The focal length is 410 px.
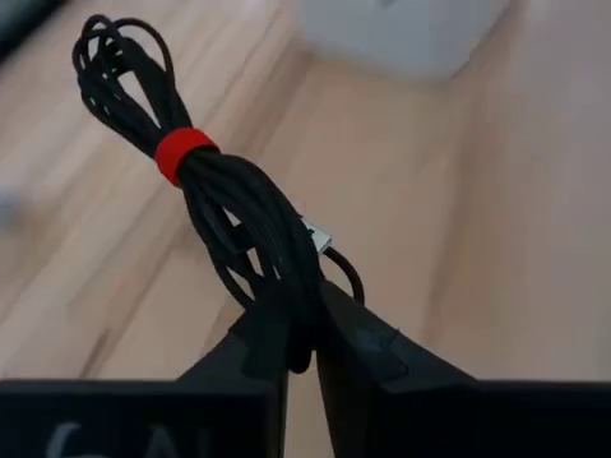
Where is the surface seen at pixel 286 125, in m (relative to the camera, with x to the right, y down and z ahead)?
(-0.013, -0.068, 0.271)

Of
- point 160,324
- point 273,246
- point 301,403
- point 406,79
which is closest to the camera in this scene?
point 273,246

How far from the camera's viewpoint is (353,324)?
80 mm

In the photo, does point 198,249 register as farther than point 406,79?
No

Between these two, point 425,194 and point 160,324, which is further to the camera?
point 425,194

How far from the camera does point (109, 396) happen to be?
3.3cm

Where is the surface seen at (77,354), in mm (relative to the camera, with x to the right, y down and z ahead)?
(-114, 63, 196)

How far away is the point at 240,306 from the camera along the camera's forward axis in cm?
20.4

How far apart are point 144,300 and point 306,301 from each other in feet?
0.464

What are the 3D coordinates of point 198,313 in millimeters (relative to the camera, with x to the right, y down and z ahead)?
(-54, 42, 204)

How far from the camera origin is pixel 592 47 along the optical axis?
0.940ft

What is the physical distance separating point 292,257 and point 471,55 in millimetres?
245

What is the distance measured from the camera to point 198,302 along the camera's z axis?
20.7 cm

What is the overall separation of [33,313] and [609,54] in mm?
382

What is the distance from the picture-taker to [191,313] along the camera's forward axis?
20.4cm

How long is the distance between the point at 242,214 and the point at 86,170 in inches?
7.74

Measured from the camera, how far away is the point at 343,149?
0.255 m

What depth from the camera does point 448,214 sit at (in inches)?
8.85

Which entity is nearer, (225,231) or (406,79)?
(225,231)

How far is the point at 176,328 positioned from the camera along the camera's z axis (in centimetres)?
20.0

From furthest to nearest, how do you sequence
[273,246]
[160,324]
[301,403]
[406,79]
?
1. [406,79]
2. [160,324]
3. [301,403]
4. [273,246]

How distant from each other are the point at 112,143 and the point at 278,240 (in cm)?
21.9

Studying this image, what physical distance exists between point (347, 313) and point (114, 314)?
0.538ft
